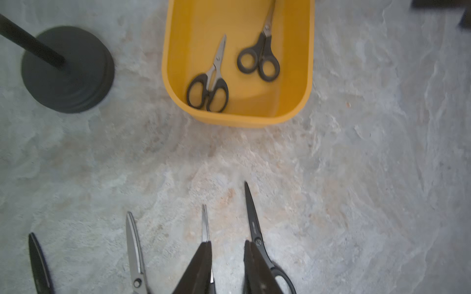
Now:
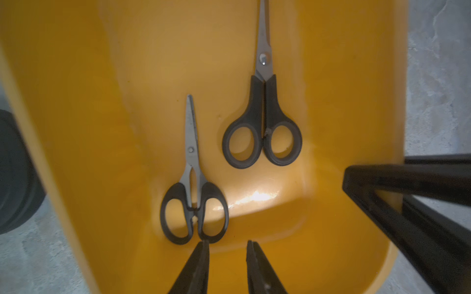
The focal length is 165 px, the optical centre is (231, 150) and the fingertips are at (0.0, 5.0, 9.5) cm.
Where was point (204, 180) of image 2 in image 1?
[220, 76]
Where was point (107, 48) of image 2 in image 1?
out of view
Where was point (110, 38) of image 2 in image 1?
out of view
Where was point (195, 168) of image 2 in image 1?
[217, 69]
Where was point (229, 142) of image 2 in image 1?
[241, 58]
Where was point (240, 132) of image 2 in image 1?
[248, 56]
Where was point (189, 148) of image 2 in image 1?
[217, 58]
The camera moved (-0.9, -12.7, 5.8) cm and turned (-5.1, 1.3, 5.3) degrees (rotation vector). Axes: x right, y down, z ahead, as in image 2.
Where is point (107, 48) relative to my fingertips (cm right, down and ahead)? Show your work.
Match in image 1: out of view, so can't triangulate
Depth by eye ≈ 12.1 cm
Right of the camera ≈ -9.1 cm
Down from the camera ≈ -7.0 cm
Offset = (right, down, depth) − fingertips = (-9.1, -7.0, 12.1) − (0.0, 5.0, 9.5) = (-9.1, -12.0, 2.6) cm
If I closed now, would that point be between the fingertips? no
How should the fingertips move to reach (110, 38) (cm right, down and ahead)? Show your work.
Match in image 1: out of view, so can't triangulate
Depth by eye ≈ 12.3 cm
Right of the camera ≈ -9.0 cm
Down from the camera ≈ -7.9 cm
Offset = (right, down, depth) − fingertips = (-9.0, -7.9, 12.3) − (0.0, 5.0, 9.5) = (-9.0, -12.9, 2.8) cm
If I closed now, would that point be between the fingertips? no
